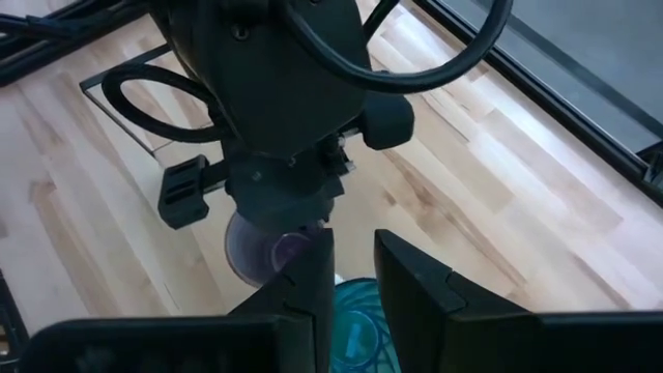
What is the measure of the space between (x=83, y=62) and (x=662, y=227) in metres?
0.884

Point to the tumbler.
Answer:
(361, 317)

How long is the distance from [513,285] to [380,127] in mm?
320

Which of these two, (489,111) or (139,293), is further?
(489,111)

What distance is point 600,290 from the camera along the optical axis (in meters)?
0.415

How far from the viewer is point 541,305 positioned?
1.343ft

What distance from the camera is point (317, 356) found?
0.062 meters

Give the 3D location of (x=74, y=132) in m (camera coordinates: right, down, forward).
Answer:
(-0.381, -0.079, 0.496)

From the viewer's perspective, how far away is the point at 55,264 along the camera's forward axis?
42.8cm

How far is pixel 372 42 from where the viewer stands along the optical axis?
0.557 m

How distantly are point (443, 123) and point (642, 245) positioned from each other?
0.300 m

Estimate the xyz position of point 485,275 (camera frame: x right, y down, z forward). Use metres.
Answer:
(0.195, 0.113, 0.422)

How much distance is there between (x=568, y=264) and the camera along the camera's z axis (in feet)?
1.399

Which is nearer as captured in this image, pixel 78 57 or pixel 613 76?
pixel 78 57

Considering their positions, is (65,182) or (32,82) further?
(32,82)

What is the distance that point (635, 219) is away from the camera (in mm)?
447

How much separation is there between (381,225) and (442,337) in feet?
1.267

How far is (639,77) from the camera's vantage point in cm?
160.4
